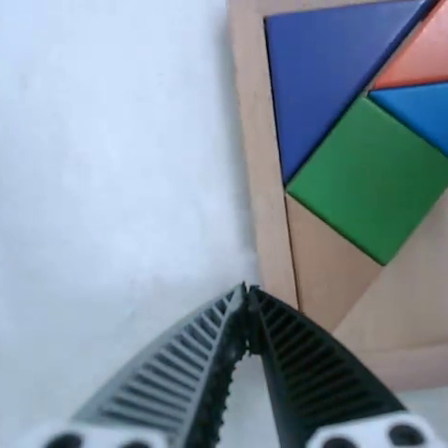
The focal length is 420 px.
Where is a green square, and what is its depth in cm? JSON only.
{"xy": [374, 177], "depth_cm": 12.5}
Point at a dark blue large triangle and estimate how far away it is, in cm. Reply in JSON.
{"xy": [326, 51], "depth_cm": 12.6}
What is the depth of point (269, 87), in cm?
12.8
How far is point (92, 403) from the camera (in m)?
0.085
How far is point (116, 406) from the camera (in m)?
0.084
